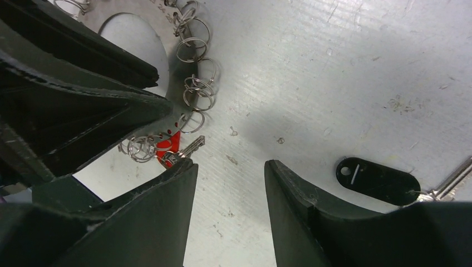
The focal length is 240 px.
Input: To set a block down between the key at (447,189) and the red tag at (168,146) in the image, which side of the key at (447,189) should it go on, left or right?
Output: Left
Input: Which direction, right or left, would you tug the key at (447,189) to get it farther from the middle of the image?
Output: Right
